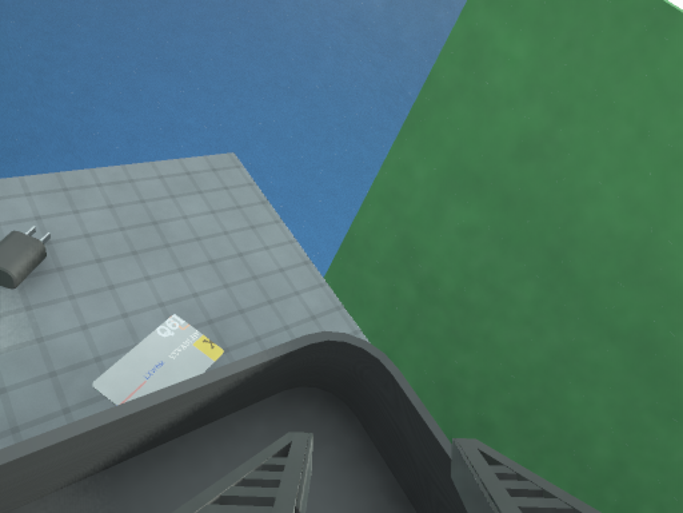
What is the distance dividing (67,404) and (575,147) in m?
0.566

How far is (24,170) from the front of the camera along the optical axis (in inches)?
57.13

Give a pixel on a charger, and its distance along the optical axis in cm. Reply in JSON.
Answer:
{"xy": [20, 257], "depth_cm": 38.2}

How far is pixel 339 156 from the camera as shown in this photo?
6.796 feet

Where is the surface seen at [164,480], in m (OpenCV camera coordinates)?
(-0.118, 0.149, 0.334)

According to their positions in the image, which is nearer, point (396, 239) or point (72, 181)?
point (72, 181)

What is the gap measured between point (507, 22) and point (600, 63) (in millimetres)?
130

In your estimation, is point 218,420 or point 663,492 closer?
point 218,420

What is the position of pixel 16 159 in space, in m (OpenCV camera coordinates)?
(-0.950, -0.283, 1.467)

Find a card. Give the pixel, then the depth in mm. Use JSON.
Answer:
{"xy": [159, 362], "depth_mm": 389}

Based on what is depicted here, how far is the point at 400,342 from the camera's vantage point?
895 millimetres

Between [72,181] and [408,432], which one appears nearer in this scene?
[408,432]

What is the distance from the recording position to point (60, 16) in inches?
79.99

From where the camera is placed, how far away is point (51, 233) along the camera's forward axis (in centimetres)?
43.3

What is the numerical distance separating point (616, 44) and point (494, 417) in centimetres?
53.0

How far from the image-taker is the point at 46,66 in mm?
1794

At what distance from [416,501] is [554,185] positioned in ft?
1.353

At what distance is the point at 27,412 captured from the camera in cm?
33.5

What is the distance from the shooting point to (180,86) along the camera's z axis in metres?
2.006
